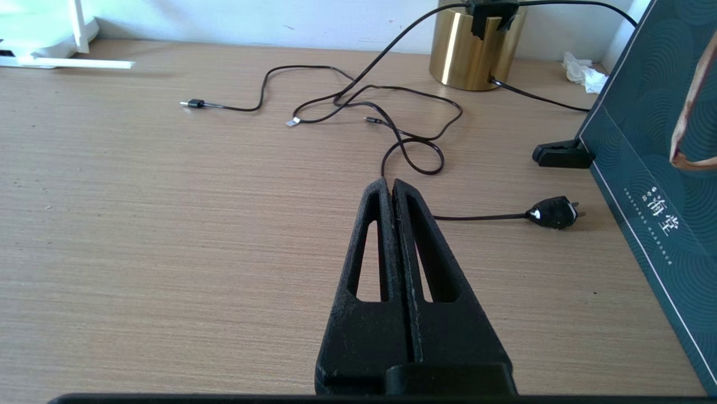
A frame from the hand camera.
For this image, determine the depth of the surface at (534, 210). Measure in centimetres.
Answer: 35.3 centimetres
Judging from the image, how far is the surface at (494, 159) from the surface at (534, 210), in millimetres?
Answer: 94 millimetres
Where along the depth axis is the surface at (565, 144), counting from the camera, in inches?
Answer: 16.6 inches
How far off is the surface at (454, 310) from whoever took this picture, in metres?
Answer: 0.077 metres
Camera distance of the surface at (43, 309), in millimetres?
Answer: 285 millimetres
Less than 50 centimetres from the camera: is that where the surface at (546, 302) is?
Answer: yes
